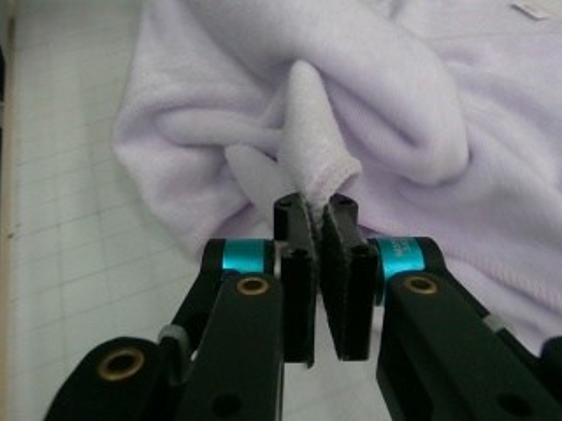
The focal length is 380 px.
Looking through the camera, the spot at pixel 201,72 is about 0.182m away.
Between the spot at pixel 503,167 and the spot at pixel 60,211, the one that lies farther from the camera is the spot at pixel 60,211.
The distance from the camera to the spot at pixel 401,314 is 0.066m.
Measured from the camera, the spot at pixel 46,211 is 0.220m away.
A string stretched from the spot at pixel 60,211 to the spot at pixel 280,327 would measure 0.205m.
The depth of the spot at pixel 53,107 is 0.272m.
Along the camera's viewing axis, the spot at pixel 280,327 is 0.061m out.
